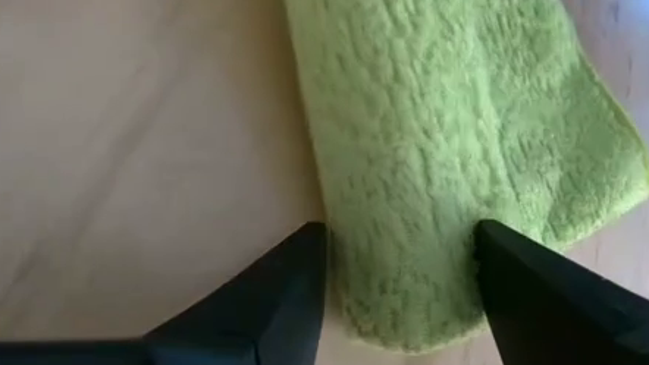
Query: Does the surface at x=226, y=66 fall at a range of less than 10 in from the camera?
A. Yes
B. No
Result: A
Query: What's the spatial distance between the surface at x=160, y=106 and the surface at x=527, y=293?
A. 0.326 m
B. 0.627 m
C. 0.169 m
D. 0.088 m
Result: D
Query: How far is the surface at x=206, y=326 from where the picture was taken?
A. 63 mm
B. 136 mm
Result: A
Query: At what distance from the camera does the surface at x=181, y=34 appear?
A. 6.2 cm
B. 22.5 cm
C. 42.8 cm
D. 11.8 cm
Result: D
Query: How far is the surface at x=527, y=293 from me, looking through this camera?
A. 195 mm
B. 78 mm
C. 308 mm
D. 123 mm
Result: B
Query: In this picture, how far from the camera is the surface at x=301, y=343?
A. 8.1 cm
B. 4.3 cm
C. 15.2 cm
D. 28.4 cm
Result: A
